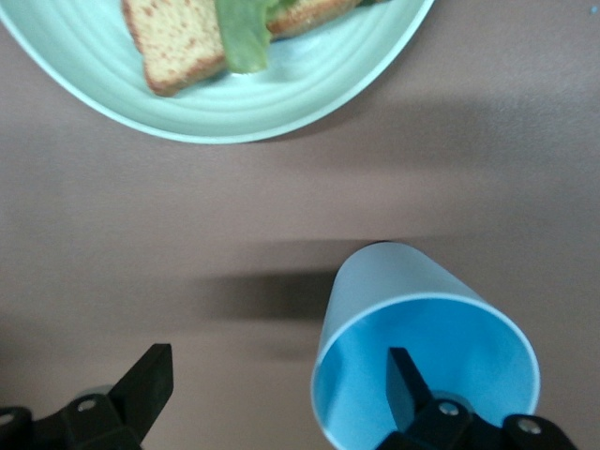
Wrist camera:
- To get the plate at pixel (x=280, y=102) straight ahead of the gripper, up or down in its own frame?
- Up.
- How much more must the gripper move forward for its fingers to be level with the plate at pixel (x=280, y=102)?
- 15 millimetres.
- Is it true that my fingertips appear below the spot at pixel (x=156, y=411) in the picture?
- No.
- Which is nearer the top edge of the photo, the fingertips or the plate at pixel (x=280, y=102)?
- The plate at pixel (x=280, y=102).
